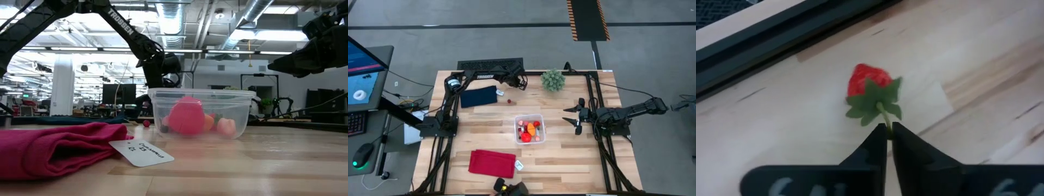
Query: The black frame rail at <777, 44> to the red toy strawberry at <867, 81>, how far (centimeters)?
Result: approx. 6.2cm
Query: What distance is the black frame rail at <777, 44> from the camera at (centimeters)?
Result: approx. 11.1cm
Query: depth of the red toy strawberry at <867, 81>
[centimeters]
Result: approx. 10.9cm
